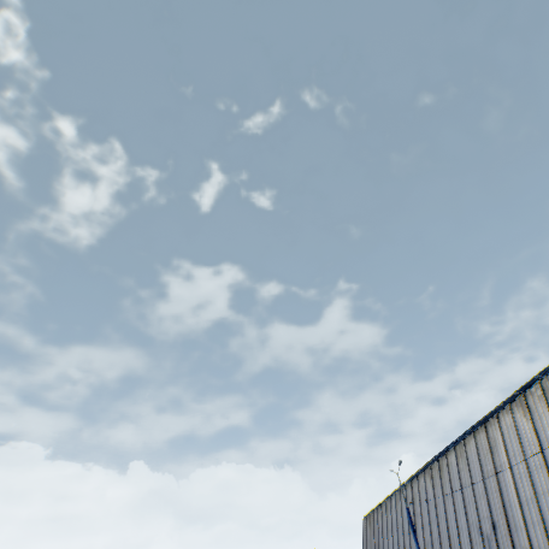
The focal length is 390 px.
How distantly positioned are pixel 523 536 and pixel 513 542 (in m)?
0.97

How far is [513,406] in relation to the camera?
21513 mm

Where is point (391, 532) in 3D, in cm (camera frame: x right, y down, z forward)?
(1155, 2505, 3522)

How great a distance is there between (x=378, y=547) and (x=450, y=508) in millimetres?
16662

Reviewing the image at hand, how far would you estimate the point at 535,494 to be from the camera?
60.4 ft

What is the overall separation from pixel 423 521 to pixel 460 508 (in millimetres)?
6426

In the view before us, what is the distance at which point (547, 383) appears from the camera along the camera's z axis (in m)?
19.2

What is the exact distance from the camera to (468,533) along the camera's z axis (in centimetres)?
2318

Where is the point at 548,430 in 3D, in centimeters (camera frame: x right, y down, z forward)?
(1417, 805, 1847)

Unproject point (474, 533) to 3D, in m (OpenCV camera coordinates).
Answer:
(12.81, 16.47, 22.71)

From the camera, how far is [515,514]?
19.5 meters

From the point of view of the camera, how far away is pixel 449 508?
26.2m

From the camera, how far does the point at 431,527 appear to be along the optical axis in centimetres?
2816

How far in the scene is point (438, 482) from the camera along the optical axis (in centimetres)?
2843

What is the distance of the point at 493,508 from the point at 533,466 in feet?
15.4

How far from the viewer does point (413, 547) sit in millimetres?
30482
